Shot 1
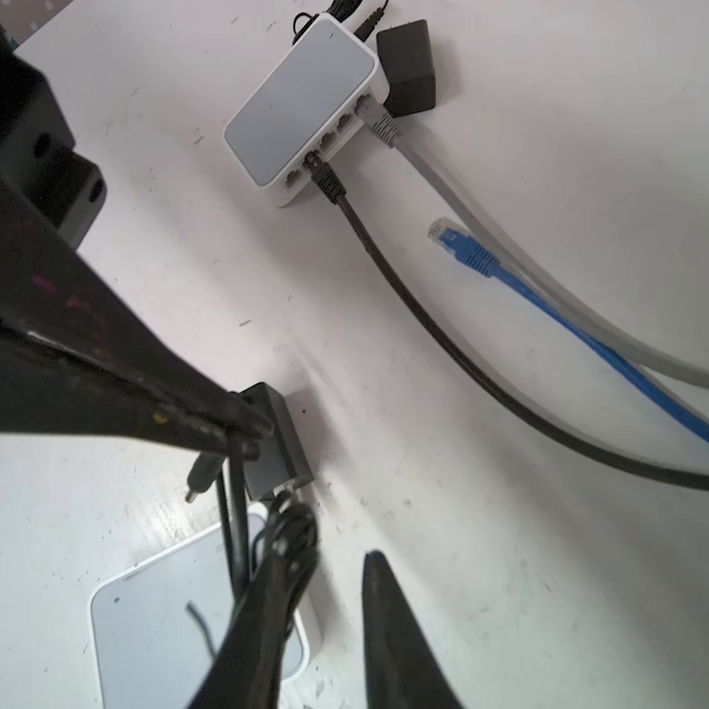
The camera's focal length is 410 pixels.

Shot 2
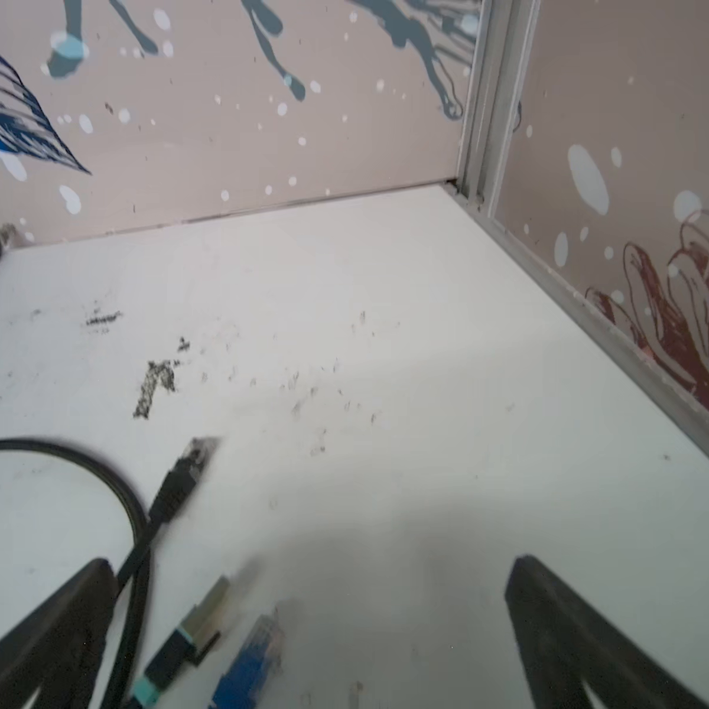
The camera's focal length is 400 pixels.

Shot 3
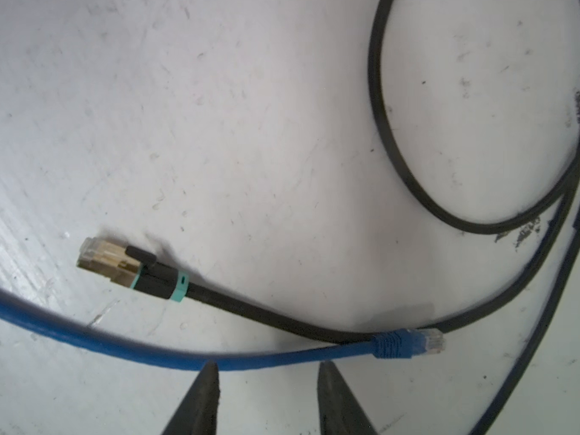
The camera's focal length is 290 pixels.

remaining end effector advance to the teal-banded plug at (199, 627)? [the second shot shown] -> 3.4 centimetres or so.
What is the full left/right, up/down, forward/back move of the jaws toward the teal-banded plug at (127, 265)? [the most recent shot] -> 5.6 centimetres left, 1.7 centimetres up and 3.4 centimetres forward from the fingertips.
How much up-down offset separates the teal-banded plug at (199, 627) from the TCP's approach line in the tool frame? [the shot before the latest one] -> About 7.6 centimetres down.
